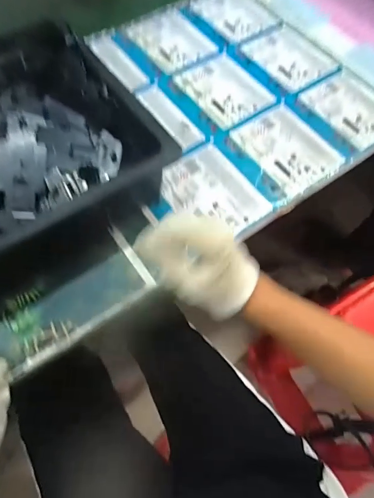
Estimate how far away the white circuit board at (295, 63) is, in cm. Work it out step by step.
Endpoints: (240, 47), (338, 67)
Real size ≈ 17.0 cm
Size in pixels = sqrt((338 - 240)^2 + (67 - 47)^2) = 100 px
Focal length ≈ 350 px
Distance = focal length * real size / size in pixels = 350 * 17.0 / 100 = 59.5 cm
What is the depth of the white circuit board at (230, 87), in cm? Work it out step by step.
Endpoints: (173, 78), (275, 102)
Real size ≈ 16.9 cm
Size in pixels = sqrt((275 - 173)^2 + (102 - 78)^2) = 105 px
Distance = focal length * real size / size in pixels = 350 * 16.9 / 105 = 56.3 cm
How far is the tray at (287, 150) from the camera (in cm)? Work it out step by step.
Endpoints: (255, 117), (319, 180)
Real size ≈ 13.1 cm
Size in pixels = sqrt((319 - 255)^2 + (180 - 117)^2) = 90 px
Distance = focal length * real size / size in pixels = 350 * 13.1 / 90 = 50.9 cm
